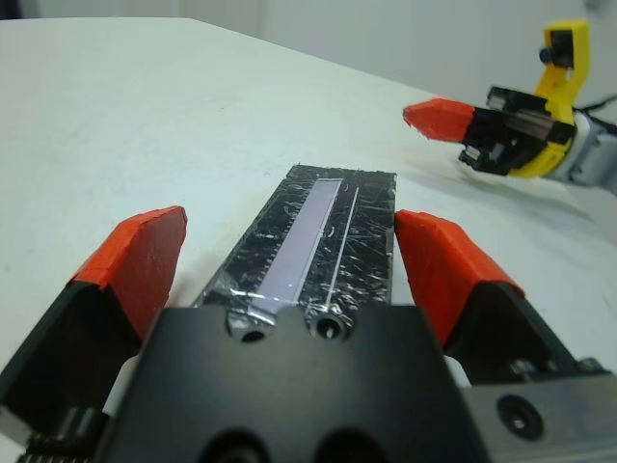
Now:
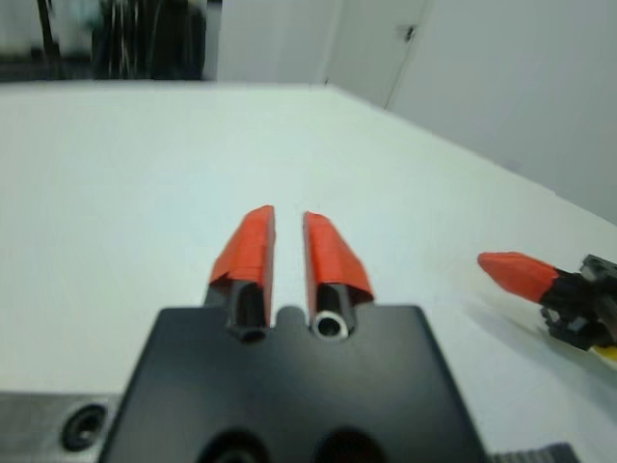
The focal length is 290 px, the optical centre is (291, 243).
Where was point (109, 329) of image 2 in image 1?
out of view
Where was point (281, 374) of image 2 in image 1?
on the gripper
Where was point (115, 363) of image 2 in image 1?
out of view
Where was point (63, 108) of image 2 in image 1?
out of view
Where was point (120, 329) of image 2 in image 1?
out of view
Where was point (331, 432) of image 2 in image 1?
on the gripper
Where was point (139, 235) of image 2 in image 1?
out of view
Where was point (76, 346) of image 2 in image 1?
out of view
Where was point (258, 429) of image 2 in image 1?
on the gripper
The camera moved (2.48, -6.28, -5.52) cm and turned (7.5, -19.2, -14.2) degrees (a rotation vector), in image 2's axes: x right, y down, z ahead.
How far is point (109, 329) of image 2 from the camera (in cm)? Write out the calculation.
Match in image 1: out of view, so can't triangulate
Depth ≈ 17.7 cm
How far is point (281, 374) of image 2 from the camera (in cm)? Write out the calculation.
Match in image 1: it moves with the camera, so can't triangulate
Depth ≈ 4.9 cm
